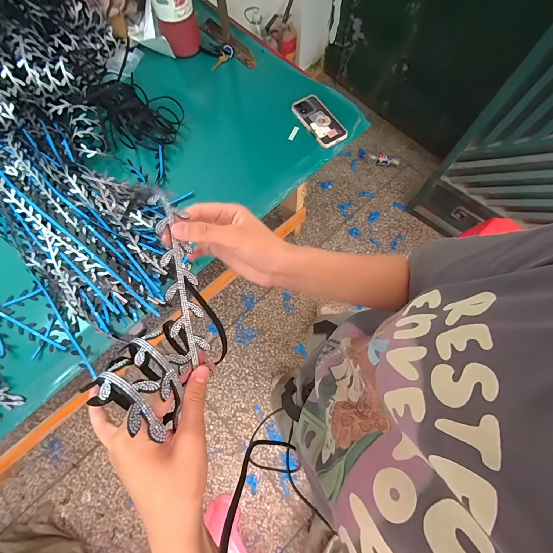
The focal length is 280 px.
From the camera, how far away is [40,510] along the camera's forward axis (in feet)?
3.61

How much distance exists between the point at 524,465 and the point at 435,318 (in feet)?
0.37

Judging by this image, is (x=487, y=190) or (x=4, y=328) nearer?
(x=4, y=328)

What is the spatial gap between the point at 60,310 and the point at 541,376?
0.76 metres

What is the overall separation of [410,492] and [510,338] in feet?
0.42

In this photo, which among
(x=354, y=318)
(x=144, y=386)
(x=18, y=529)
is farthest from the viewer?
(x=18, y=529)

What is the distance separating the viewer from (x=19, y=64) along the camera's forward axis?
0.61 meters

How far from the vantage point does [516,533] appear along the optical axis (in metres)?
0.14

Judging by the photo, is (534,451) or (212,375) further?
(212,375)

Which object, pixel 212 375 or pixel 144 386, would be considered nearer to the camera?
pixel 144 386

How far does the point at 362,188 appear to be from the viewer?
5.037ft

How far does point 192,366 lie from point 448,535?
0.672 ft

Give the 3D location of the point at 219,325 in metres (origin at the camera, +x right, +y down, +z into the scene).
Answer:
(-0.054, 0.047, 0.272)

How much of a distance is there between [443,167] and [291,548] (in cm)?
162.6

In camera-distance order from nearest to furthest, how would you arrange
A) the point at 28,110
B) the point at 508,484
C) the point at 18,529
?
the point at 508,484
the point at 28,110
the point at 18,529

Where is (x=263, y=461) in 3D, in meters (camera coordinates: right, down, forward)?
(-0.055, 0.759, 1.164)

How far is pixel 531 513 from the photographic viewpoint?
0.480ft

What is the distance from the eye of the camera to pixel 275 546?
1.08 meters

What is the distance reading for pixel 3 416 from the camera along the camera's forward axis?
552 millimetres

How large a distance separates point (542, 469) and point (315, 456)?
0.639 ft

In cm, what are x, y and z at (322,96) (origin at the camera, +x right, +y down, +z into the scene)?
(12.3, -48.0, 75.4)

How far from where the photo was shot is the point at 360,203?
1507 millimetres

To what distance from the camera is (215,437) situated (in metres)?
1.19
